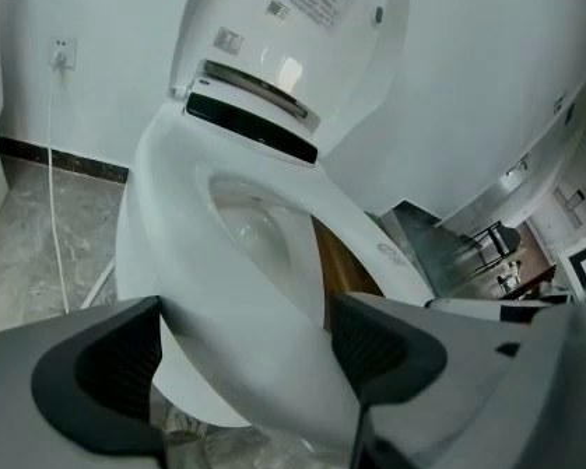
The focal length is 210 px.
(1) I'm trying to tell which is farther from the camera, pixel (308, 140) or pixel (227, 144).
Solution: pixel (308, 140)
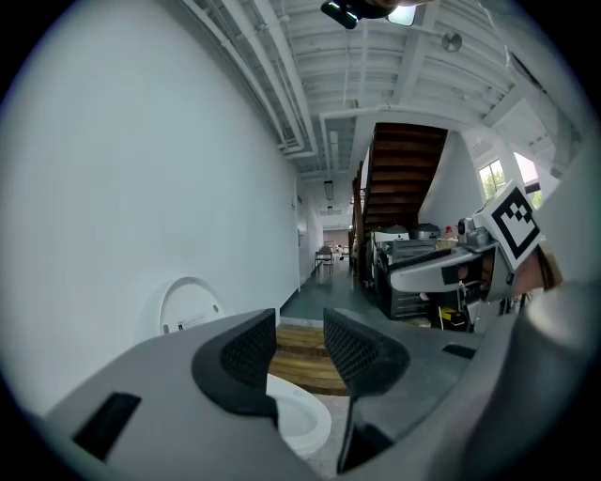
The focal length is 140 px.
(2) I'm trying to tell which is farther from the camera, pixel (267, 145) or pixel (362, 154).
Solution: pixel (362, 154)
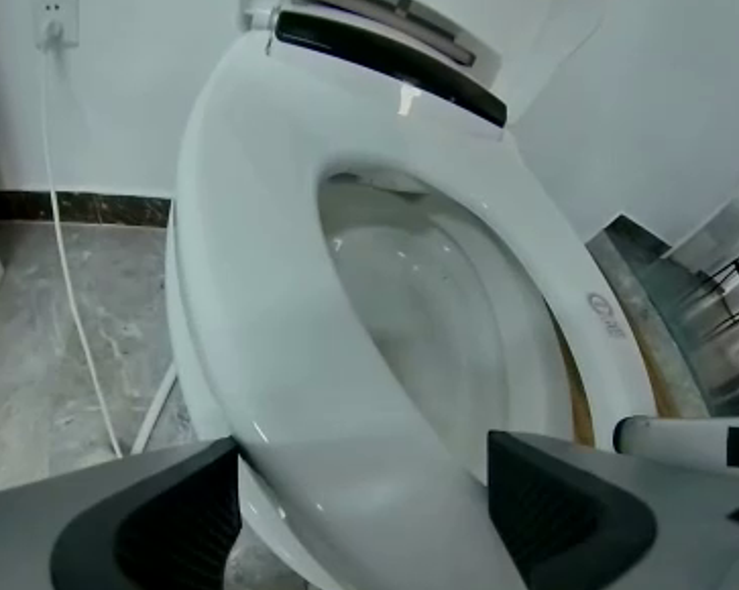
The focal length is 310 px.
(3) I'm trying to tell which is farther from the camera, pixel (127, 361) or pixel (650, 224).
Solution: pixel (650, 224)
